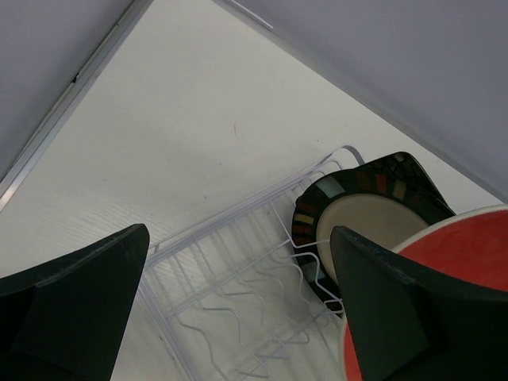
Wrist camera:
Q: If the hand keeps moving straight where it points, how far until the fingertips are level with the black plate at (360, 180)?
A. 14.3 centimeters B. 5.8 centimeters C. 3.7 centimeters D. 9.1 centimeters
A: A.
